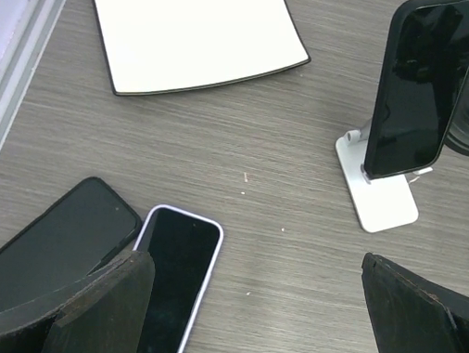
If the gripper slid straight sideways into the black phone @ <436, 31>, which side of the black phone @ <436, 31>, as the camera sees it, would take the hit, right or left?

left

Drag the black phone @ <436, 31> horizontally toward the nearest side edge of the frame. Which of its sides is at the front, right or left?

right

